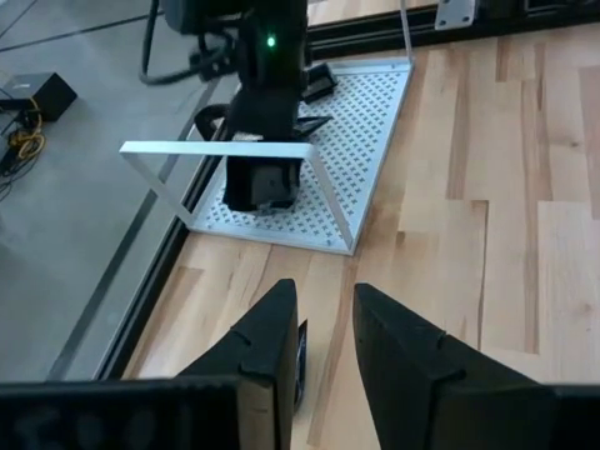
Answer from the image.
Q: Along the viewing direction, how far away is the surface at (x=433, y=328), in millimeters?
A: 78 millimeters
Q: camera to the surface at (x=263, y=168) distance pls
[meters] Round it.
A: 0.47 meters
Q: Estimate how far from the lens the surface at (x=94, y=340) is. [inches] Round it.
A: 64 inches
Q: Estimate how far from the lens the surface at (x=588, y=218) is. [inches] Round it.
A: 15 inches
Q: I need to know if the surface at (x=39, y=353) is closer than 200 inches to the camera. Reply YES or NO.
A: YES
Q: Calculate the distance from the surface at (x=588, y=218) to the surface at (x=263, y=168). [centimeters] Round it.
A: 33 centimeters
